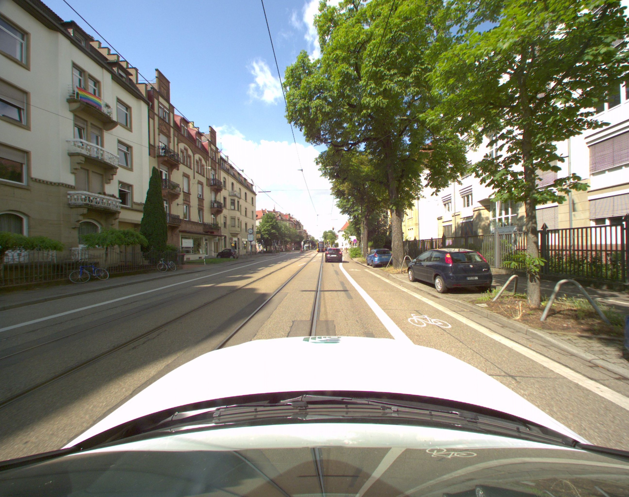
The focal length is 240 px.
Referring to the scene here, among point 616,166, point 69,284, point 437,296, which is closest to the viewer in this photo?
point 437,296

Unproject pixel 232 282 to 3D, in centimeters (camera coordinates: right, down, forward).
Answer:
(-399, 161, 1086)

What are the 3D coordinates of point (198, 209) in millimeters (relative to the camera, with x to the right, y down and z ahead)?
(-16909, -5268, 33092)

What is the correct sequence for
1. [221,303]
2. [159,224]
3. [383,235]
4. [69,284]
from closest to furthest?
[221,303], [69,284], [159,224], [383,235]

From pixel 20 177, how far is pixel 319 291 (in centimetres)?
2141

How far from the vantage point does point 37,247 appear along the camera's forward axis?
10302mm

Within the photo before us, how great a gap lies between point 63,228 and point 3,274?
221 inches

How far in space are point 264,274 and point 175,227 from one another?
1866 cm

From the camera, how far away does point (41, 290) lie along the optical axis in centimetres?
901

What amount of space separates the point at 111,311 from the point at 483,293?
1012cm

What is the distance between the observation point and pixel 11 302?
710cm

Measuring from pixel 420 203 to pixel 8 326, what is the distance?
4043cm

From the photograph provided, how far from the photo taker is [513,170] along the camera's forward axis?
567cm

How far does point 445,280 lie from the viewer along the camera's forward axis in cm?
780

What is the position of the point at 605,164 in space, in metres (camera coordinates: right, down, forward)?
(14.90, -4.23, 12.26)

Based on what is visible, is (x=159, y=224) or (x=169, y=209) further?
(x=169, y=209)

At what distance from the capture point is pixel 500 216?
2029 centimetres

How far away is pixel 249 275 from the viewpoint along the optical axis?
1361 cm

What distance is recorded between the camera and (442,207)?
28.8 metres

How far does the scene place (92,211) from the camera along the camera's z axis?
1683cm

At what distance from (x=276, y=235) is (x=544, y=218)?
6882cm

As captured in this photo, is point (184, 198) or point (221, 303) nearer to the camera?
point (221, 303)
